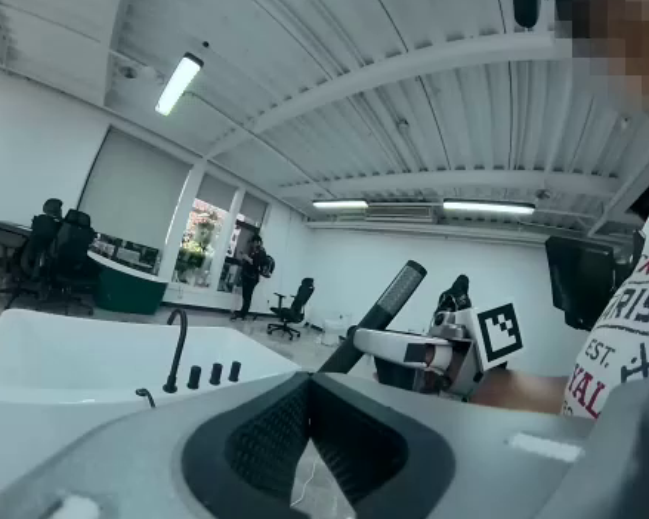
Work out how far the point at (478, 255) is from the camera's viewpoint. 3.50 m
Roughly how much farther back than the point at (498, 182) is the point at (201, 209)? 1.44 m
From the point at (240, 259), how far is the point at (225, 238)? 0.56 m
